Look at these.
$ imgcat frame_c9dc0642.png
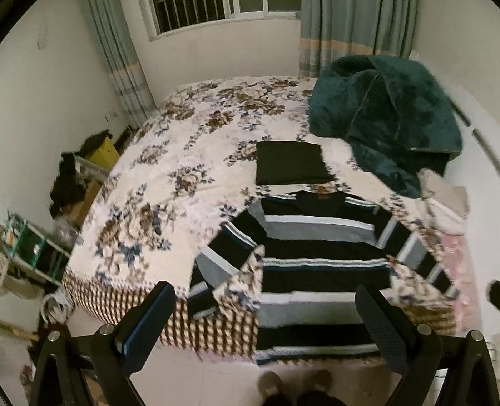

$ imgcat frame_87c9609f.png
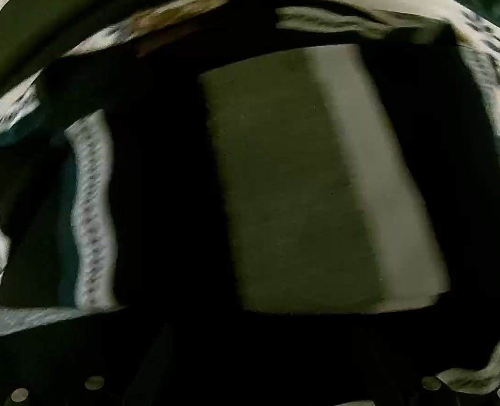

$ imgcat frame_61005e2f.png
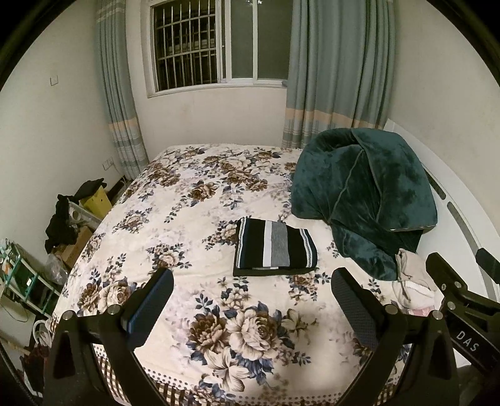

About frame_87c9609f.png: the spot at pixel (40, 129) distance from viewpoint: 15.1cm.
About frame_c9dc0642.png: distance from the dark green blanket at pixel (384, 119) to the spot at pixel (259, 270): 89.7cm.
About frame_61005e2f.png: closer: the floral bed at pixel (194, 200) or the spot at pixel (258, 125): The floral bed at pixel (194, 200).
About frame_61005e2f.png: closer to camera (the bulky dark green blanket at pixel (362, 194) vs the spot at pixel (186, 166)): The bulky dark green blanket at pixel (362, 194).
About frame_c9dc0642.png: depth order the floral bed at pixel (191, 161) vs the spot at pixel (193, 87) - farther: The spot at pixel (193, 87).
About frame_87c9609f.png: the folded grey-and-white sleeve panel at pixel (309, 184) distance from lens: 12.4cm.
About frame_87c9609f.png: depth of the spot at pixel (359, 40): 14.2cm.
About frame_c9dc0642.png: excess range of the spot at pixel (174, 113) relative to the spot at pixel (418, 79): 62.2cm.
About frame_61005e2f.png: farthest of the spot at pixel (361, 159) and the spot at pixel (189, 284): The spot at pixel (361, 159).
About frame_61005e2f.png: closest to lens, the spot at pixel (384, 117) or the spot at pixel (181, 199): The spot at pixel (181, 199).
